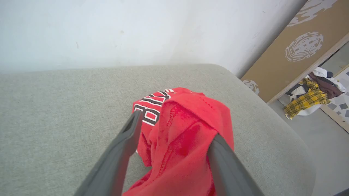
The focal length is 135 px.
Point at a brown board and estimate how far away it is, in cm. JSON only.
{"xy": [299, 49], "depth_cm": 70.5}
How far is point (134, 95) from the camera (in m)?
0.29
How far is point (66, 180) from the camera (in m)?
0.15
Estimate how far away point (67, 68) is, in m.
0.41
